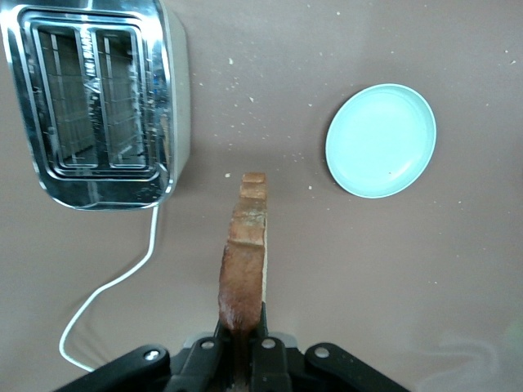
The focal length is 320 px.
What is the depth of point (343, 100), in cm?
53.4
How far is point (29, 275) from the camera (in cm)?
57.8
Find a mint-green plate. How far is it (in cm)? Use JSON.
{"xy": [380, 144], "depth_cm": 56.5}
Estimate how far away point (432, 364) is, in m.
0.793
